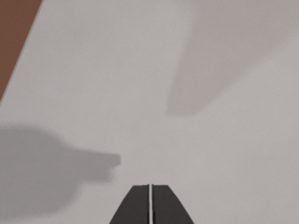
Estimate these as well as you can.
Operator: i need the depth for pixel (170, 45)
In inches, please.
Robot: 5.5 inches
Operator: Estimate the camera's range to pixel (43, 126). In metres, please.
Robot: 0.152 metres
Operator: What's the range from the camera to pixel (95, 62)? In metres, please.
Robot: 0.142 metres
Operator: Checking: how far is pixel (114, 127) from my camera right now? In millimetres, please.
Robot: 151 millimetres
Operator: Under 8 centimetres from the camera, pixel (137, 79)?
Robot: no
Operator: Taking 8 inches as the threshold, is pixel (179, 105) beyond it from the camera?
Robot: no
